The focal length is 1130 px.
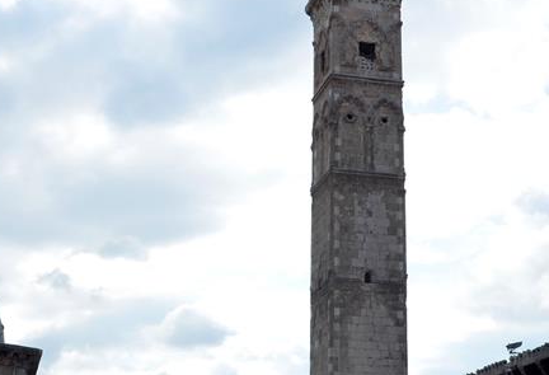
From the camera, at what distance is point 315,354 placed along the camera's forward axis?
159 ft

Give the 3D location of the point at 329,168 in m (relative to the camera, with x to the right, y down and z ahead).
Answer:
(2.34, -0.80, 48.45)

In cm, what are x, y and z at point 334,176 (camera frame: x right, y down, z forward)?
(255, -47, 4818)

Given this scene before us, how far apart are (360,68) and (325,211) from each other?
21.6 feet

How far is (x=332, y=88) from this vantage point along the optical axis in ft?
162

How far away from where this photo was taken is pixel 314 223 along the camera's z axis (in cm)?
5039

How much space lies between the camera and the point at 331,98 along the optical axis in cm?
4950

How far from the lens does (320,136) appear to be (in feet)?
166

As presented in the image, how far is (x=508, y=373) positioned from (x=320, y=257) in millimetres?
21822

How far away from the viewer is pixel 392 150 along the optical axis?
1935 inches

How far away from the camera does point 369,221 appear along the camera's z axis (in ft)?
157

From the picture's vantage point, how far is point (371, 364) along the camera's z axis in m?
46.2

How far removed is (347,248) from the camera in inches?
1860

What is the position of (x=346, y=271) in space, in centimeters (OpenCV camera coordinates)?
(298, 348, 4705)
